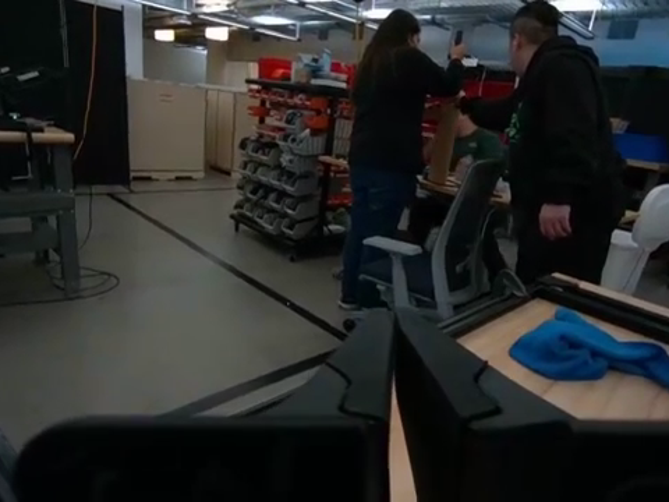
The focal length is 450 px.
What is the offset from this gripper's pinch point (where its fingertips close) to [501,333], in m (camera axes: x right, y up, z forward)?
(0.224, -0.099, 0.527)

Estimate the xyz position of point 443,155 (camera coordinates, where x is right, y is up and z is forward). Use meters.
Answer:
(0.665, 0.578, 2.707)

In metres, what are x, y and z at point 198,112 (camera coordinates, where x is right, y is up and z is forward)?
(-1.614, 1.656, 5.471)

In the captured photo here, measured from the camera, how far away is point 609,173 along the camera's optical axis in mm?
1334

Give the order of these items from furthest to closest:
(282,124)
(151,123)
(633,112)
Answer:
(151,123), (633,112), (282,124)

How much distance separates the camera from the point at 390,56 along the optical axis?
1927 millimetres

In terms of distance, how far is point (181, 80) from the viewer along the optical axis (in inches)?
217.10

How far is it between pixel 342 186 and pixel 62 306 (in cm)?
209.0

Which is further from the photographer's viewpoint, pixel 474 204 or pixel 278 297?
pixel 278 297

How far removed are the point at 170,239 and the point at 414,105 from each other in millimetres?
2422

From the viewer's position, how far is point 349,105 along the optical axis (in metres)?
3.364

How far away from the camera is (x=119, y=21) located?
15.029ft

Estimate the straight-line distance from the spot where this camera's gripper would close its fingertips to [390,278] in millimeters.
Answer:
2033

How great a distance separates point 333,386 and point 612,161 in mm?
1576

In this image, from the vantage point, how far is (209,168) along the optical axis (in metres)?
6.135

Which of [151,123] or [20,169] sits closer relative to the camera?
[20,169]

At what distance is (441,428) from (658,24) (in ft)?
19.822

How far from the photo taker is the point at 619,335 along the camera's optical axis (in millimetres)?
673

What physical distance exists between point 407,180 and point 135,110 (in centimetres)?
407.8

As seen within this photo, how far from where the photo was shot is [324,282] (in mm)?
3187

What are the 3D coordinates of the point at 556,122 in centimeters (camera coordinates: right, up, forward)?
(66.5, 38.5, 131.2)

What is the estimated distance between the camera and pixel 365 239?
2.036 m

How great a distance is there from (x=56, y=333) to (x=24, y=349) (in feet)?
0.512

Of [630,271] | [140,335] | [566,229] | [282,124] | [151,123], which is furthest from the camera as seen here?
[151,123]

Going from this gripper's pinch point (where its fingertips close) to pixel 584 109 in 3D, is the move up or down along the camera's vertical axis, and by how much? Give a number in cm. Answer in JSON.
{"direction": "up", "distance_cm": 44.1}

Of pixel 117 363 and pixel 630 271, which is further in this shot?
pixel 630 271

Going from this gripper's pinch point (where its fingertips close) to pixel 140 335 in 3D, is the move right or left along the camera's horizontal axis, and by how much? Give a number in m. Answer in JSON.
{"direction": "left", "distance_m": 0.963}
